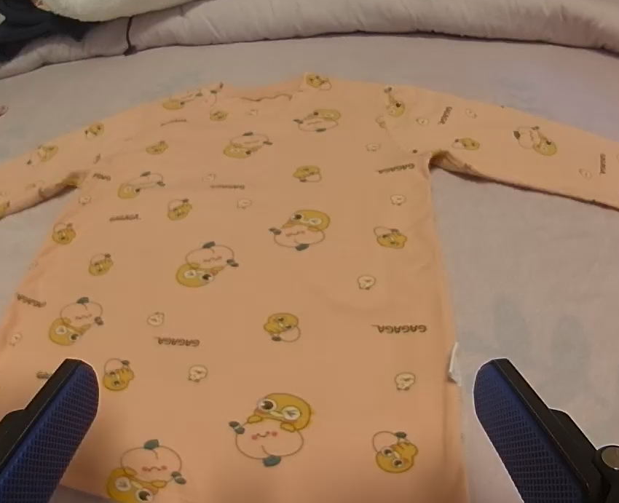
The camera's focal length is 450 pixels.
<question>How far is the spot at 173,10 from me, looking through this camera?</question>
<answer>I'd estimate 618 mm.</answer>
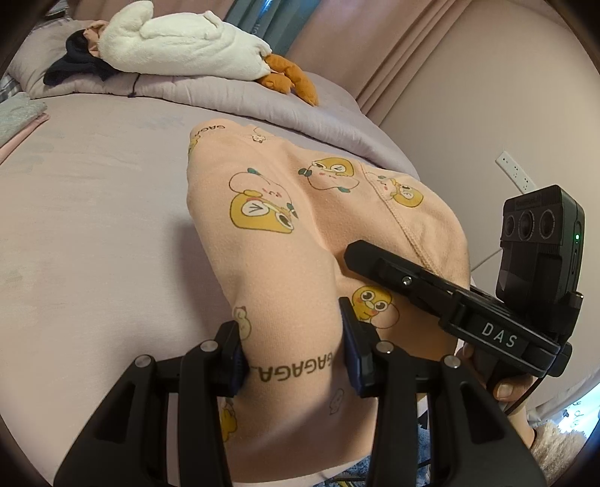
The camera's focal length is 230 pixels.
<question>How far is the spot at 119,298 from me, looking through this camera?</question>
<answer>I'd estimate 144 mm.</answer>
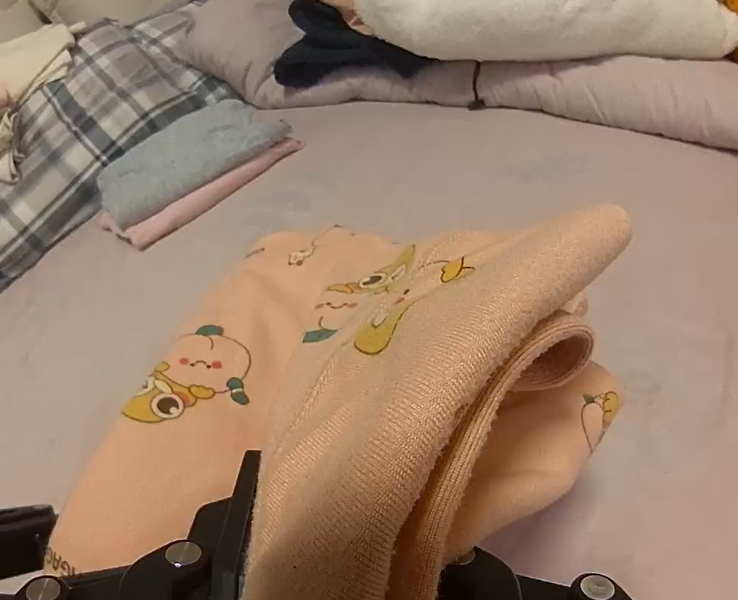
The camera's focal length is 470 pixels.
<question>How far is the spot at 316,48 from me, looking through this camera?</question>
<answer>I'd estimate 586 mm.</answer>
